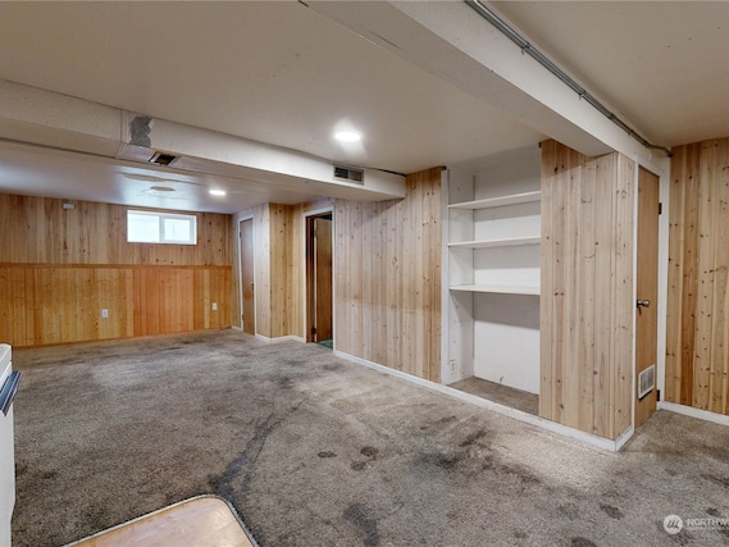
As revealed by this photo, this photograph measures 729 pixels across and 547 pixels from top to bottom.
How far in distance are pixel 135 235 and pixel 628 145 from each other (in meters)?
6.76

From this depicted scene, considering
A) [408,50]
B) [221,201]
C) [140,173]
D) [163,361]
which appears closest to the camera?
[408,50]

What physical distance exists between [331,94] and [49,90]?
1550 millimetres

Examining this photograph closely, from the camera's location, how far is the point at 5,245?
508 cm

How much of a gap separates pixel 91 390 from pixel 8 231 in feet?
10.8

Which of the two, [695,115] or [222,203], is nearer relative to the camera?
[695,115]

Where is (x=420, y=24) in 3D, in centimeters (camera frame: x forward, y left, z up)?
(120, -18, 79)

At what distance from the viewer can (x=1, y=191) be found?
487 cm

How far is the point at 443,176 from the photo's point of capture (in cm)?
373

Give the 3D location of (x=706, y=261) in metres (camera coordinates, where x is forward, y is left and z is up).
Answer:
(3.05, -2.66, 0.09)

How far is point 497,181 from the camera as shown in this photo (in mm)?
3816

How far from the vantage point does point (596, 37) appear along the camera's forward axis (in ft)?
5.41

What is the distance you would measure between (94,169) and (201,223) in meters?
3.16

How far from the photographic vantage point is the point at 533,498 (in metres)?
2.05

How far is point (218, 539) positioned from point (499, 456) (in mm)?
1951

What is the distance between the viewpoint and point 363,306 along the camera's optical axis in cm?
469

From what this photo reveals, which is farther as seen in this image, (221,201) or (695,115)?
(221,201)

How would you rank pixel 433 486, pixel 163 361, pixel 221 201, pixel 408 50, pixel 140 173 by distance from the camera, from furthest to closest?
pixel 221 201, pixel 163 361, pixel 140 173, pixel 433 486, pixel 408 50

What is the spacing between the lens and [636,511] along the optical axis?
6.44 feet

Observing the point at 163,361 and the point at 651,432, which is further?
the point at 163,361

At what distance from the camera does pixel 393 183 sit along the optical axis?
399 cm

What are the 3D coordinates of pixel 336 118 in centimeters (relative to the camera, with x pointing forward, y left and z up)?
(246, 19, 102)

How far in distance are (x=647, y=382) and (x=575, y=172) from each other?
69.4 inches
